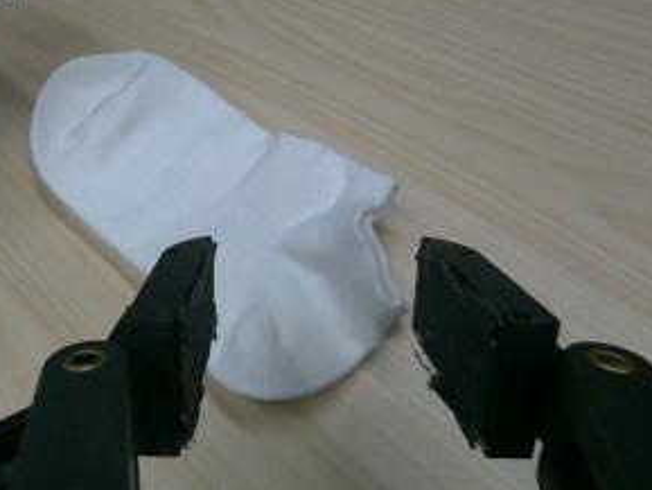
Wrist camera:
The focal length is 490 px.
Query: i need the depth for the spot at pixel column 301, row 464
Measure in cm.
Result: ~14.2 centimetres.
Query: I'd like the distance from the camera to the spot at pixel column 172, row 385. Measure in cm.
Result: ~6.9 centimetres.
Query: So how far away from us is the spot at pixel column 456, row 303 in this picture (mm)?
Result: ~83 millimetres.
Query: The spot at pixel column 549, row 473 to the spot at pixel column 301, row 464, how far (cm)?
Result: ~8.6 centimetres.
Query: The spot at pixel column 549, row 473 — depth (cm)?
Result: ~7.1 centimetres.
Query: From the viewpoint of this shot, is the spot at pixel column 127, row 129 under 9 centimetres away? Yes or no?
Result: No.
